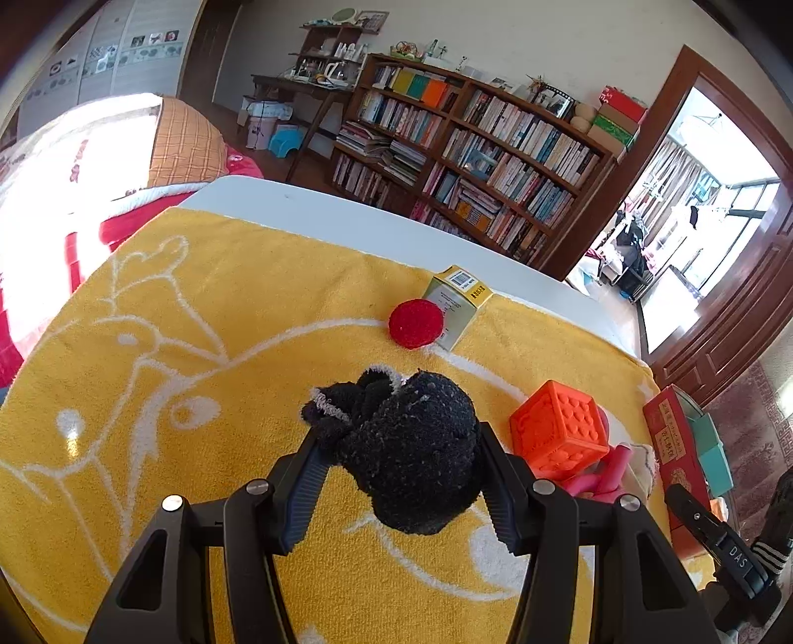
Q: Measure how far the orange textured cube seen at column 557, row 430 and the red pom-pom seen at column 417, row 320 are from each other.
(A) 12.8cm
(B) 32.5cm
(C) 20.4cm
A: (A)
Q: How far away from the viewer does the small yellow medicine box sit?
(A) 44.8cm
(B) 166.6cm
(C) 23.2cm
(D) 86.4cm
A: (C)
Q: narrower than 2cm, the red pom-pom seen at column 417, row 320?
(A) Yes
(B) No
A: (B)
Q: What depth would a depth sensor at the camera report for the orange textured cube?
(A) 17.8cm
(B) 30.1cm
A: (A)
